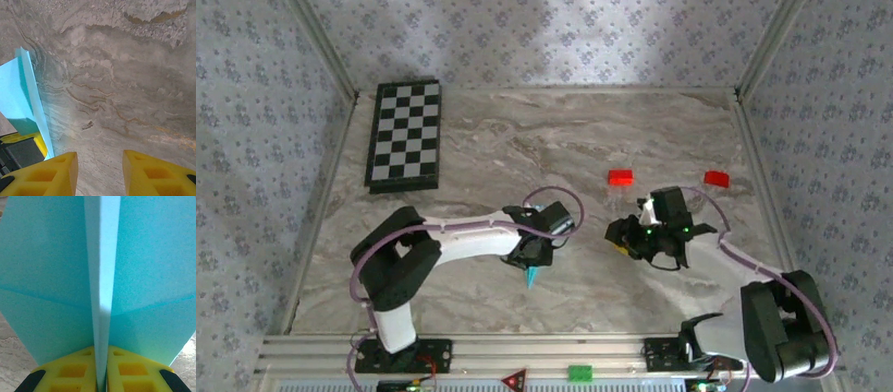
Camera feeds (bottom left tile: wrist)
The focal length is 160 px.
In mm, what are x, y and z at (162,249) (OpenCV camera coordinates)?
(33, -23, 81)

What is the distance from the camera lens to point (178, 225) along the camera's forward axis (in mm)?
79

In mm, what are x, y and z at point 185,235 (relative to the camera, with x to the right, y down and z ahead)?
(44, -30, 81)

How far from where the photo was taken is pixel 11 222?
8.0 centimetres

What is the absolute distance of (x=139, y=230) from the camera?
0.078 m

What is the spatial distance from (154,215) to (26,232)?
6.4 cm

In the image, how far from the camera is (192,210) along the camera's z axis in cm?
7.8

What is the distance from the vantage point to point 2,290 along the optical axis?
3.33 inches

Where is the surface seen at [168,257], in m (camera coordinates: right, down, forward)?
(0.036, -0.019, 0.082)

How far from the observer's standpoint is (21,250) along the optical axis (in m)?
0.081

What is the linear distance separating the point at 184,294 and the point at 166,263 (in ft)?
0.063

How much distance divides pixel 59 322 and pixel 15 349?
35 mm

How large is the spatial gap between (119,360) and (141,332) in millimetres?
23

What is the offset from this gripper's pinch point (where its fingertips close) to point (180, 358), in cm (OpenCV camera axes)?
(4.7, 0.4, 0.3)

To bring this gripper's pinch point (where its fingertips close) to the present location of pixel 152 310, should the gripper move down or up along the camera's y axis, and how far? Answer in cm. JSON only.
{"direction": "up", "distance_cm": 2.7}

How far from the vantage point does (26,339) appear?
0.305 feet

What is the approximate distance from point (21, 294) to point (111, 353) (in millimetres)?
56

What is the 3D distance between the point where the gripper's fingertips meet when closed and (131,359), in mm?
25

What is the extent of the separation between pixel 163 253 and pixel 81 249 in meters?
0.042

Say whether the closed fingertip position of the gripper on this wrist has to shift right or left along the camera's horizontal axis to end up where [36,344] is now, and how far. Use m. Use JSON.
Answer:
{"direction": "left", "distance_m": 0.038}

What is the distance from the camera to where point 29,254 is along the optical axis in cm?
8.1

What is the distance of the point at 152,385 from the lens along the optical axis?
0.057 m
